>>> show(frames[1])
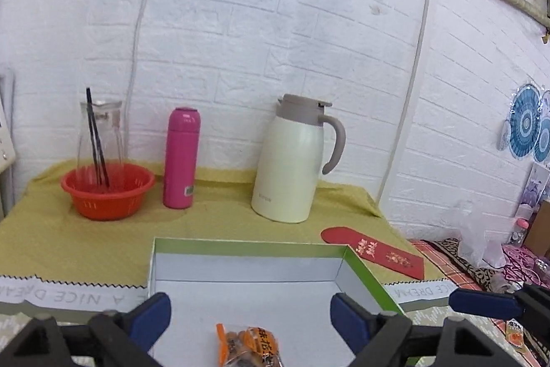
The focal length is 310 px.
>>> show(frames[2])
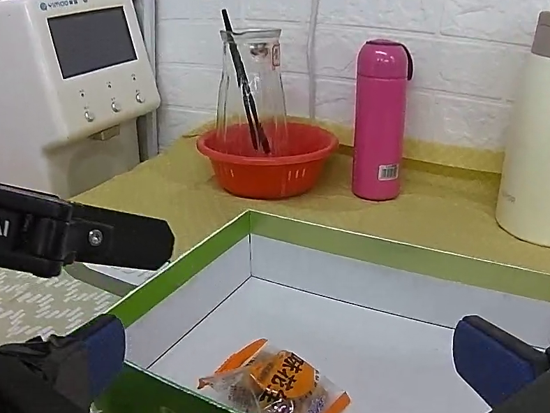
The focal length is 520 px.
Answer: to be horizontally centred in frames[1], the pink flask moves right.
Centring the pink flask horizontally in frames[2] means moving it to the left.
